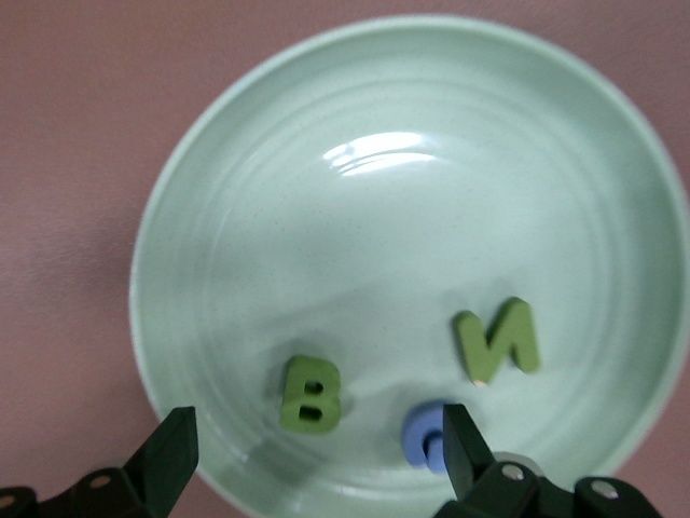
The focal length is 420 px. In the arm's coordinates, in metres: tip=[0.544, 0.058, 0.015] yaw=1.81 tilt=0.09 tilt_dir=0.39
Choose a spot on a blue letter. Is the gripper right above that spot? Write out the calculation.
Blue letter: pixel (428, 436)
Spot straight below the gripper: (320, 404)
Error right in the picture ≈ 0.045 m
Error up in the picture ≈ -0.017 m
Picture right, in the arm's axes = (cos(yaw), sin(yaw)) = (cos(1.81), sin(1.81)) = (-0.237, 0.972)
Picture up, in the arm's axes = (-sin(yaw), cos(yaw)) = (-0.972, -0.237)
Move = error right × picture right + error up × picture up = 0.045 × (-0.237, 0.972) + (-0.017) × (-0.972, -0.237) = (0.006, 0.048) m
Goal = tip + move = (0.544, 0.058) + (0.006, 0.048) = (0.550, 0.106) m
Length of the move = √(0.006² + 0.048²) = 0.048 m
Lined up (within 0.02 m)? 0.048 ≥ 0.02, so no
